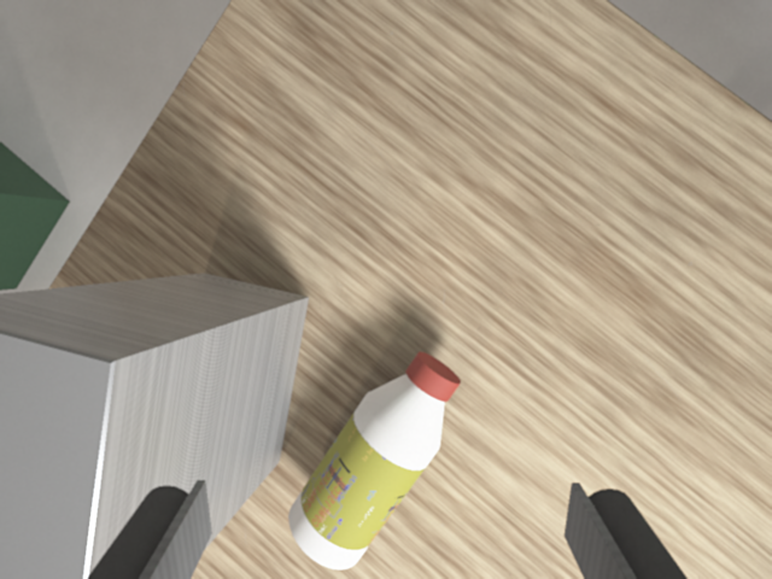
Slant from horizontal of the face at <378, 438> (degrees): 18
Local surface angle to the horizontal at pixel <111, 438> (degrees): 89
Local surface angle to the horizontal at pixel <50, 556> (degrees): 0
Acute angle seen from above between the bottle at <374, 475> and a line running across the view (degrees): 57
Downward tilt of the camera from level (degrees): 79
